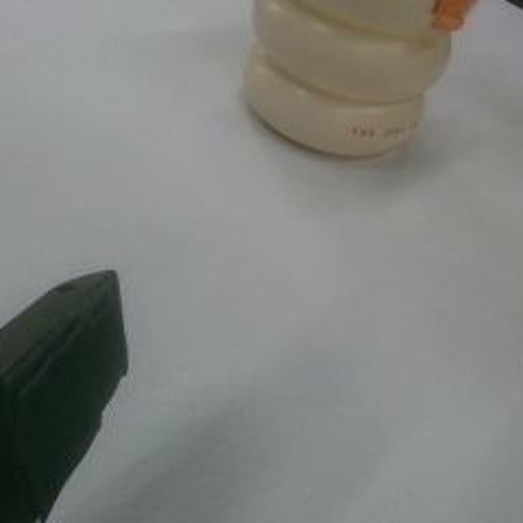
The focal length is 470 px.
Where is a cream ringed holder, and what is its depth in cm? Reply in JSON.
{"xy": [345, 70], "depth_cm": 21.0}
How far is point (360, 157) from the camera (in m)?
0.256
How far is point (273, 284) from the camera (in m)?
0.183
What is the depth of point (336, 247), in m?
0.205
